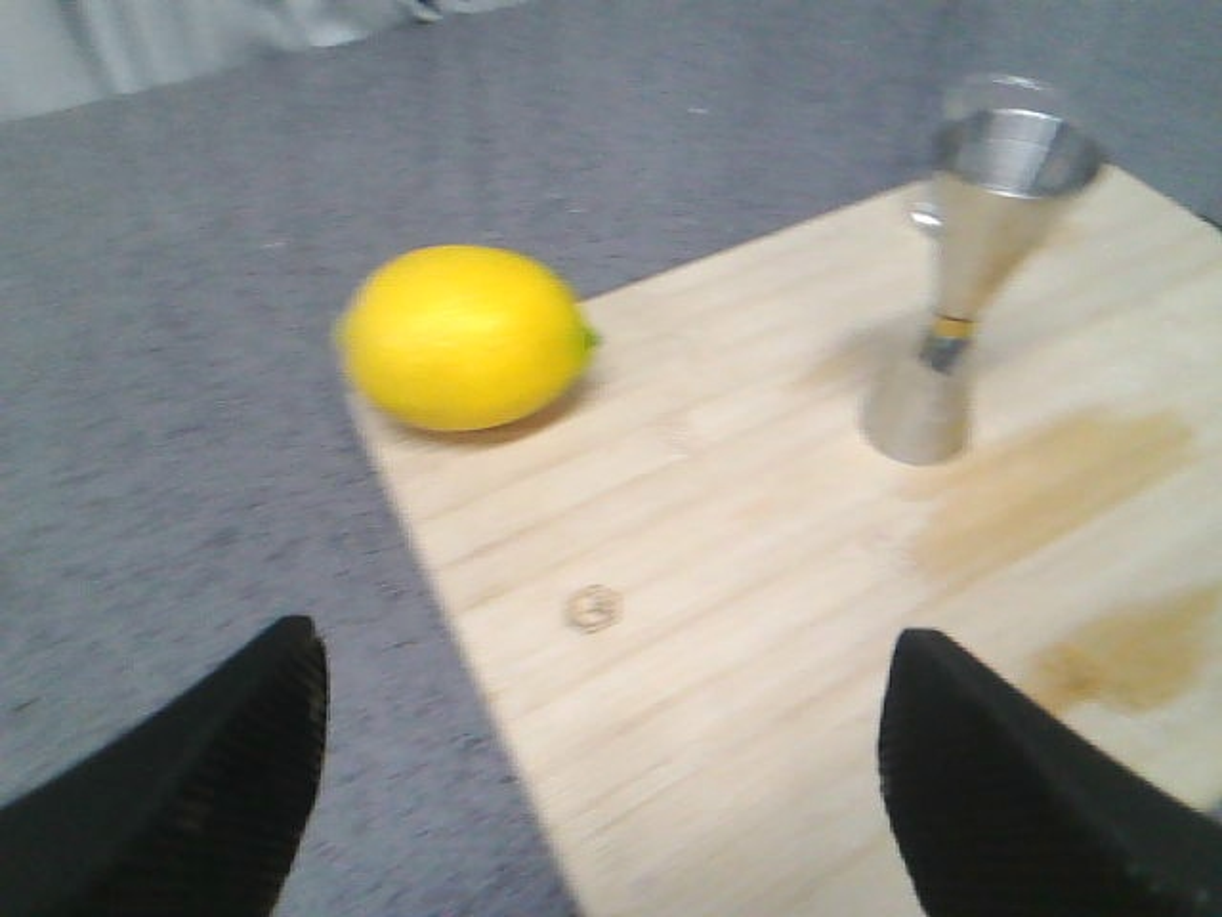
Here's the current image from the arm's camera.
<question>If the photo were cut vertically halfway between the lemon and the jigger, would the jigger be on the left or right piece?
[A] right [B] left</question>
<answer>A</answer>
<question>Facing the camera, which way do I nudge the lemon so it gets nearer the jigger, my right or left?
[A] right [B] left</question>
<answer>B</answer>
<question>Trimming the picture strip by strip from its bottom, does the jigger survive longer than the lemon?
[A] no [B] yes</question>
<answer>B</answer>
